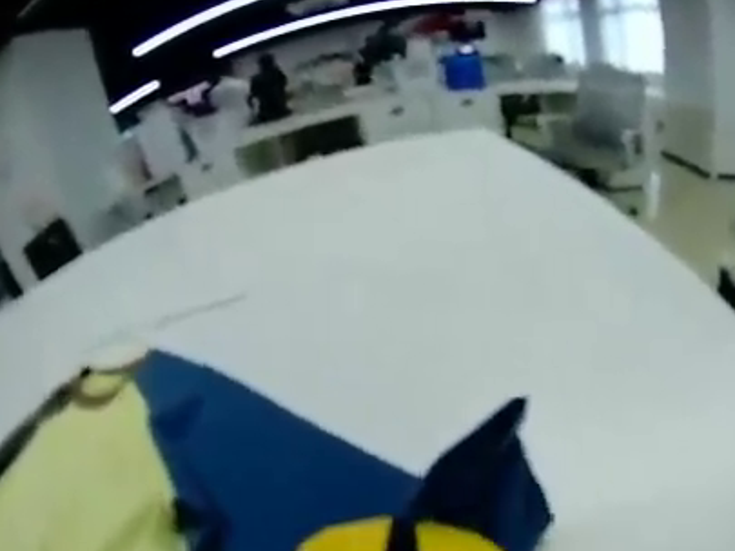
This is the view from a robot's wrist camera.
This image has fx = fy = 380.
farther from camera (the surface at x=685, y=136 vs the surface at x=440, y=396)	The surface at x=685, y=136
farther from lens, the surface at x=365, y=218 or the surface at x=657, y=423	The surface at x=365, y=218
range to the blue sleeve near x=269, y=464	0.204 m
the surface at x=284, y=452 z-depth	0.210 m
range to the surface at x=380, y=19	5.112 m
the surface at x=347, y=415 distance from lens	0.229 m
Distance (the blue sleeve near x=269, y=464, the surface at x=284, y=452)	0.012 m
